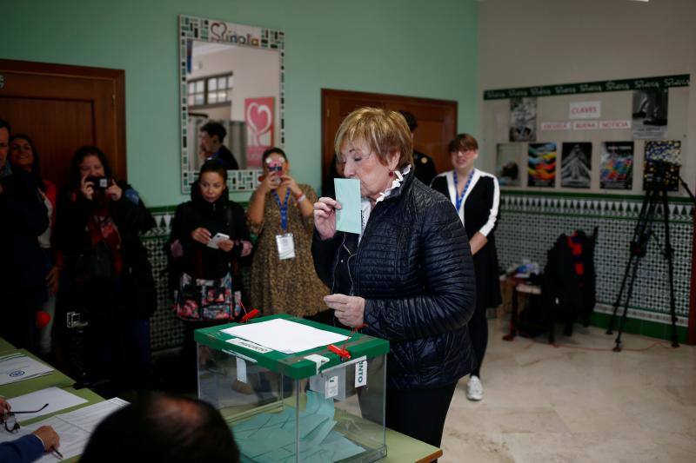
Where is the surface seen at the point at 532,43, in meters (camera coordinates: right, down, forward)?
(1.85, -1.89, 6.39)

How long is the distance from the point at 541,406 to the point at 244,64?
127 inches

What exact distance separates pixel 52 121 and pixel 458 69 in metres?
4.14

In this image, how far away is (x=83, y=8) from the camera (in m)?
3.98

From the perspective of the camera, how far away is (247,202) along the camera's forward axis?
4.93m

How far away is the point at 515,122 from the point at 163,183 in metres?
3.78

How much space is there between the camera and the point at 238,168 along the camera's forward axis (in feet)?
15.9

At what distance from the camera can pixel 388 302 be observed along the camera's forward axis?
190 cm

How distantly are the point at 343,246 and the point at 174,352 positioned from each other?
2915 mm

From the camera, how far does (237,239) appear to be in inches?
163

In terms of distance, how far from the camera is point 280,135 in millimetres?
5082

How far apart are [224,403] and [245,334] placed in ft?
0.68

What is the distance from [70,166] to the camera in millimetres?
3791

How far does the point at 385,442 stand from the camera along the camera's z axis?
5.84ft

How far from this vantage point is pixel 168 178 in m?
4.48

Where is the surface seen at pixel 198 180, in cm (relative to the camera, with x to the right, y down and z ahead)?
(-96, -33, 408)

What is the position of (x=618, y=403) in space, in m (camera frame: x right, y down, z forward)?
(1.80, 1.15, 4.25)

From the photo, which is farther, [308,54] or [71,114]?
[308,54]

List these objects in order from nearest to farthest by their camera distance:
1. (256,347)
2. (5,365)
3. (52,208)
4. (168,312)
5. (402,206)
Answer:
(256,347), (402,206), (5,365), (52,208), (168,312)

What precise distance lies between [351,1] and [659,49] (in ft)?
8.95

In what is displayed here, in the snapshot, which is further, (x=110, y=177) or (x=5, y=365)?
(x=110, y=177)

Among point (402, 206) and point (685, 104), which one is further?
point (685, 104)

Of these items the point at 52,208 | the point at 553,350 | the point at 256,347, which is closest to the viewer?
the point at 256,347
